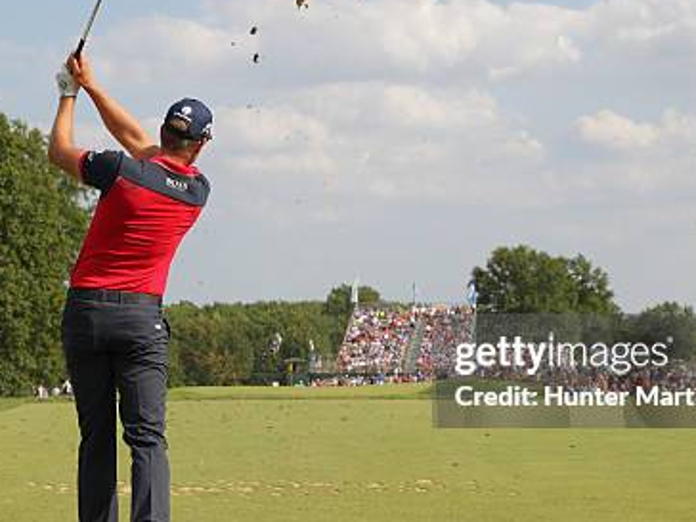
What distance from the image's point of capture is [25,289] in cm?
5081

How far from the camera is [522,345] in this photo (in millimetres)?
33761

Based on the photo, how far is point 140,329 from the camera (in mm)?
7587

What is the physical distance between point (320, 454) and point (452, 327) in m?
34.3

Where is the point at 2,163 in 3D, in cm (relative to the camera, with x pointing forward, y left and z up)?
(5098, 1294, 365)

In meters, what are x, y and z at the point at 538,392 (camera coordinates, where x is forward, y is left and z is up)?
(29.61, -4.11, -2.85)

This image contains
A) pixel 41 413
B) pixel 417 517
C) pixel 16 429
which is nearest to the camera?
pixel 417 517

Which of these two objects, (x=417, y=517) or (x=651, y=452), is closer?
(x=417, y=517)

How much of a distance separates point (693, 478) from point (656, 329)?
818 inches

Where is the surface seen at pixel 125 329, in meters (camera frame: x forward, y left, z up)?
(7.56, 1.23, -0.38)

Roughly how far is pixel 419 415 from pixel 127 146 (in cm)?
2100

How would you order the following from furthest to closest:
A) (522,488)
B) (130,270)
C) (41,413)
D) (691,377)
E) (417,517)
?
(691,377), (41,413), (522,488), (417,517), (130,270)

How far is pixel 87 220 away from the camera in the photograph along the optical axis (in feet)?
217

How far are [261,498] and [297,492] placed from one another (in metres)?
0.61

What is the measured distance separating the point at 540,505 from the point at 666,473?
4129mm

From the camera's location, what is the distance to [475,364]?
3359 cm

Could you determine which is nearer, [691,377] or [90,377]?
[90,377]

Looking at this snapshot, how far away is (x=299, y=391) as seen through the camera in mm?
50805

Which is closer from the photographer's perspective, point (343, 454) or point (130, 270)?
point (130, 270)

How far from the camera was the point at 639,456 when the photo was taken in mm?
18745

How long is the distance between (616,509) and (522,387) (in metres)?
18.4

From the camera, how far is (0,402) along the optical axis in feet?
108

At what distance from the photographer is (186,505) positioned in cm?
1197
